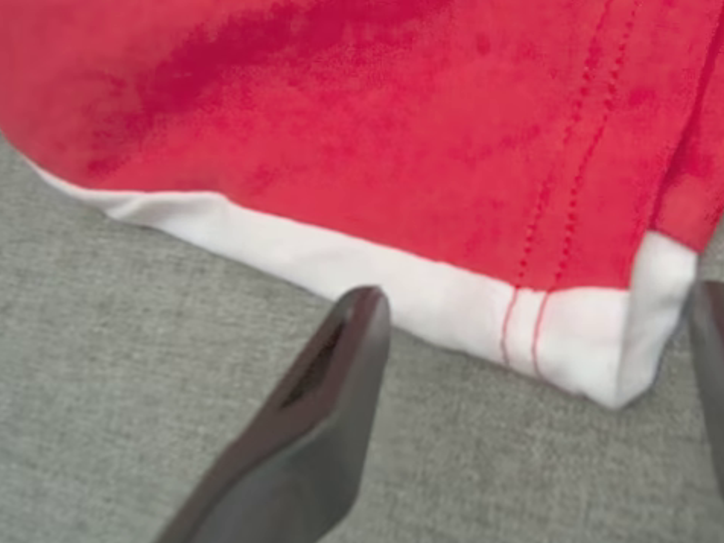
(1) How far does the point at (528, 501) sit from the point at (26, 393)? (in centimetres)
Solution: 10.3 centimetres
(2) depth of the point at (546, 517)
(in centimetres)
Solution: 9.9 centimetres
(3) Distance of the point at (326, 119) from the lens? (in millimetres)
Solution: 133 millimetres
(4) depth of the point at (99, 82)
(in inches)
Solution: 5.6 inches
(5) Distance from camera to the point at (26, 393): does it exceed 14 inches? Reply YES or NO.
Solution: NO
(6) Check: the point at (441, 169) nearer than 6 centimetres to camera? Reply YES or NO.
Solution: NO
